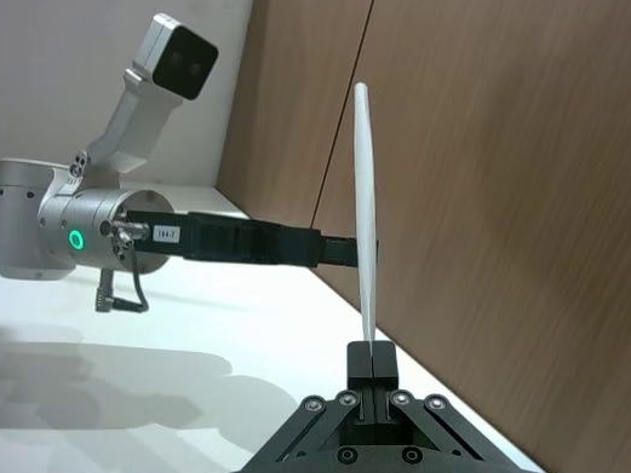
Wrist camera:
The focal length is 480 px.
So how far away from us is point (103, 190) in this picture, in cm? I'd estimate 33.2 cm.
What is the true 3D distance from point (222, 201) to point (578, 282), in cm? I get 73.3 cm.
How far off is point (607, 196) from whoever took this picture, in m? Maybe 0.413 m.
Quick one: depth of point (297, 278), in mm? The camera is 732 mm from point (297, 278).
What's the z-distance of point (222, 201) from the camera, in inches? Approximately 39.7 in.
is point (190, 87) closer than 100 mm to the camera nope
